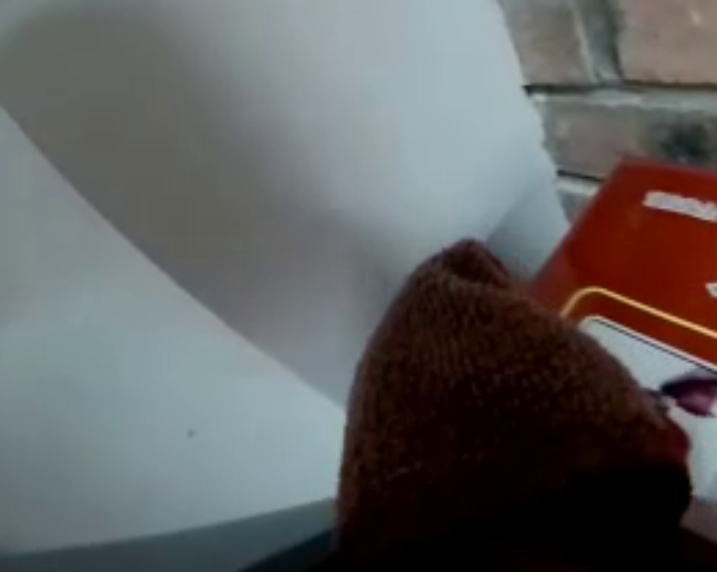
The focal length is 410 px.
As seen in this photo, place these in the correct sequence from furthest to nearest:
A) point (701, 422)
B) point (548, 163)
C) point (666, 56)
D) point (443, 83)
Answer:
point (548, 163) → point (443, 83) → point (666, 56) → point (701, 422)

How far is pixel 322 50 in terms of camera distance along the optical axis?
5.58 inches

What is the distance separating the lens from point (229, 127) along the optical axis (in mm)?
137

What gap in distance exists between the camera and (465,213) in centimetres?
20.2

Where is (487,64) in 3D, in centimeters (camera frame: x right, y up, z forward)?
(5.6, 10.8, 17.8)

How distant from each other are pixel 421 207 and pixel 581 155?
10.2 centimetres

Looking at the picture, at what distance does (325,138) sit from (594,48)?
0.12 meters

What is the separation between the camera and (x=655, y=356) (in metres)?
0.10

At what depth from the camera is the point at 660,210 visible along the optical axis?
12.4cm

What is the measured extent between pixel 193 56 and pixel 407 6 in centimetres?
8.4

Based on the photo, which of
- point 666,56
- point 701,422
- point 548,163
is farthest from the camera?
point 548,163

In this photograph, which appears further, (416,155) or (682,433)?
(416,155)

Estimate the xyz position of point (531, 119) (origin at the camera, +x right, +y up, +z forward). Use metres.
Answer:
(0.091, 0.094, 0.206)

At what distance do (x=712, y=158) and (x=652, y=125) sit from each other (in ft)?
0.11

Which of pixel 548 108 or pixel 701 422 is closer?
pixel 701 422

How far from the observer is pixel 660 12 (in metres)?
0.11

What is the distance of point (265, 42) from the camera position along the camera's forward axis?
13.1cm

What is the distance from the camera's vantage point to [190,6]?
0.385 feet

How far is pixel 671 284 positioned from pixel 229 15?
0.552 feet

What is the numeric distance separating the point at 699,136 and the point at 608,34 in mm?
62

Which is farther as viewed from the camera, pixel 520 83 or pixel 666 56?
pixel 520 83

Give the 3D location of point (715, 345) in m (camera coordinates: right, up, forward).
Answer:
(0.102, -0.019, 0.089)

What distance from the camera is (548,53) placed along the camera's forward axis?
168mm
